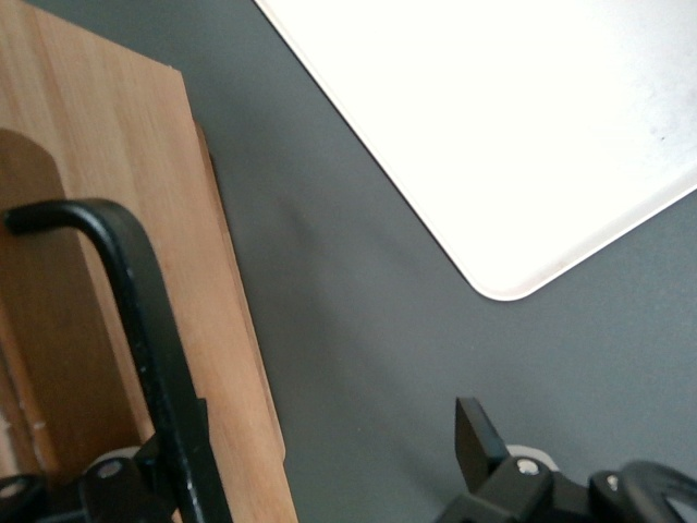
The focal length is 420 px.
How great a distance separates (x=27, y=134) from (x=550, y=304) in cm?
35.9

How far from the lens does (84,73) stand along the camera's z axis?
15.3cm

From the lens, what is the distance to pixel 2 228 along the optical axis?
112mm

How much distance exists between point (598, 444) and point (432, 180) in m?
0.28

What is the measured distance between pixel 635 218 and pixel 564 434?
19.8 centimetres

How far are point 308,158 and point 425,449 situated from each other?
11.66 inches

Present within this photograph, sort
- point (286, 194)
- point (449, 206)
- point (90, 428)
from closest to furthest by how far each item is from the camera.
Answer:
point (90, 428), point (449, 206), point (286, 194)

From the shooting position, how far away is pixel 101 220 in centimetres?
10.0

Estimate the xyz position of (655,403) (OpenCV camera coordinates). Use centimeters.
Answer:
(25.7, 12.1, 35.4)

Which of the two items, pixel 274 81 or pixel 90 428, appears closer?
pixel 90 428

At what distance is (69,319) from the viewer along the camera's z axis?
12.5 cm

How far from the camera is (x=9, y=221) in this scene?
0.369 ft

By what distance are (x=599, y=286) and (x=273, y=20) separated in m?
0.35

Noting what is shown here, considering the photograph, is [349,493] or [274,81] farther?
[349,493]

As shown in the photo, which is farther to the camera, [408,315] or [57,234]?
[408,315]

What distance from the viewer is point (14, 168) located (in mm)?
120

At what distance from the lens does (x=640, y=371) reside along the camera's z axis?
1.153 ft

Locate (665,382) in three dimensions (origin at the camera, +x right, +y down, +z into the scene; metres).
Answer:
(0.263, 0.102, 0.349)

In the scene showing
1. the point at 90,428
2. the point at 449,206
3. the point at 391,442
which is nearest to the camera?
the point at 90,428

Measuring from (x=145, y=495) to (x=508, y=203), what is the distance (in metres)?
0.32

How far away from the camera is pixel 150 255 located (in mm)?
108

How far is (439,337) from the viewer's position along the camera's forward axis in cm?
38.0

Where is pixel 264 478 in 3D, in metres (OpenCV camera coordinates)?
(-0.046, 0.111, 0.213)
